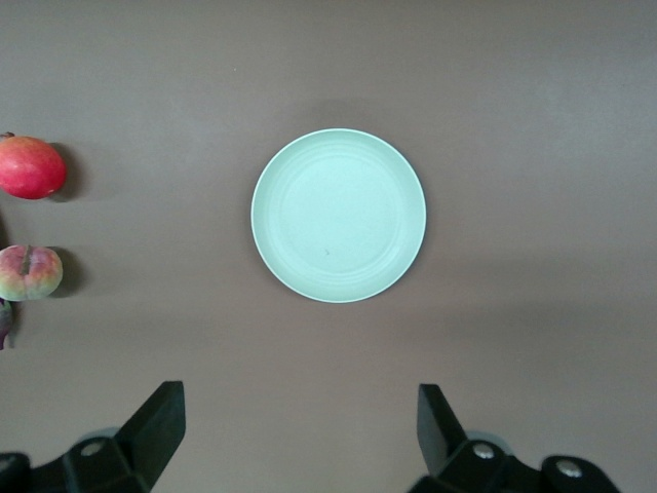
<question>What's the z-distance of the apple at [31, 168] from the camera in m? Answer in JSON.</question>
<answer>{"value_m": 0.495}</answer>
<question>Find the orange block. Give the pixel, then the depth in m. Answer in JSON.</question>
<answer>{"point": null, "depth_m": null}</answer>
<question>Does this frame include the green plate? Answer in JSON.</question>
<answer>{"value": true}</answer>
